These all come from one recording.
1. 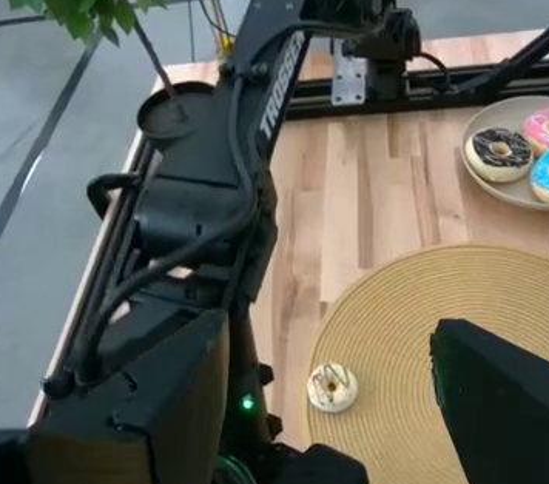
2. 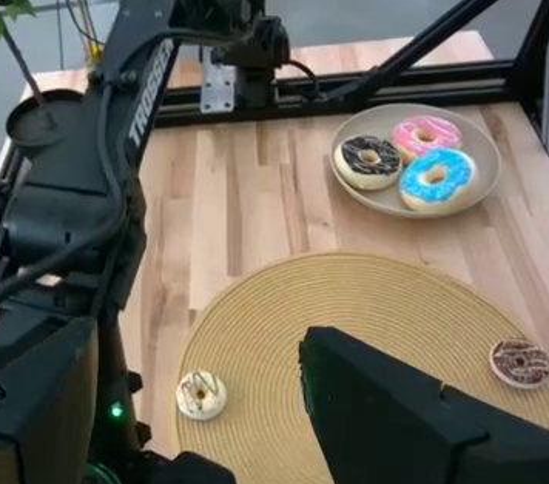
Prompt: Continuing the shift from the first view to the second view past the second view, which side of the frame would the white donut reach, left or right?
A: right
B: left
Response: B: left

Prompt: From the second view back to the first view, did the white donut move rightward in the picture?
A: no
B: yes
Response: B: yes

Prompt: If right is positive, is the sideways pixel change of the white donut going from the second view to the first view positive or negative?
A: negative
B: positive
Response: B: positive

